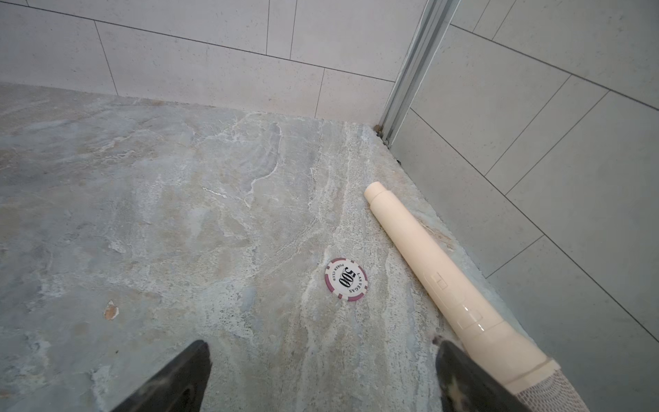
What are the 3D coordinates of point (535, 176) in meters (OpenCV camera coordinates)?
(0.237, -0.031, 0.285)

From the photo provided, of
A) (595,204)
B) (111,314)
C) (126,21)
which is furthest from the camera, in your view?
(126,21)

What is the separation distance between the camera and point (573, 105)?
26.0 cm

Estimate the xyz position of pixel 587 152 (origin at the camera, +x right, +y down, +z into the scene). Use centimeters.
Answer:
(25.3, -4.8, 24.9)

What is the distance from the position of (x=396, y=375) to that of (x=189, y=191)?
0.241 meters

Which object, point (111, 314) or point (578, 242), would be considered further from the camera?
point (578, 242)

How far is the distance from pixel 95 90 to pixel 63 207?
0.803 ft

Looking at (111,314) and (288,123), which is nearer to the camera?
(111,314)

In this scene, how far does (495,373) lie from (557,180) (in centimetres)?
21.6

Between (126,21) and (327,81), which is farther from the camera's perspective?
(327,81)

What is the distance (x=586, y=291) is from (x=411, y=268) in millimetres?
178

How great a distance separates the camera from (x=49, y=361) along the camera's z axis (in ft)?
0.385

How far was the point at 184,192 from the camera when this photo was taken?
23.1cm

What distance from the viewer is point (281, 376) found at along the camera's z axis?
0.474 feet

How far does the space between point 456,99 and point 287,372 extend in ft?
1.339

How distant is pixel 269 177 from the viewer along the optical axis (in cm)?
28.2

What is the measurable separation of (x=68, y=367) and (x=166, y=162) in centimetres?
19.1

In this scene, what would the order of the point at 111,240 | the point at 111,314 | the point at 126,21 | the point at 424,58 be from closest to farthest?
the point at 111,314, the point at 111,240, the point at 126,21, the point at 424,58

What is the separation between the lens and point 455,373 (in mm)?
74

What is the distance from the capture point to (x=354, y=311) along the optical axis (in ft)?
0.626

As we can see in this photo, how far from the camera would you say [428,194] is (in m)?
0.423

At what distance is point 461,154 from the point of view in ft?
1.209

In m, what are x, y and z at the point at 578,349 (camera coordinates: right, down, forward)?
(0.256, 0.138, 0.245)
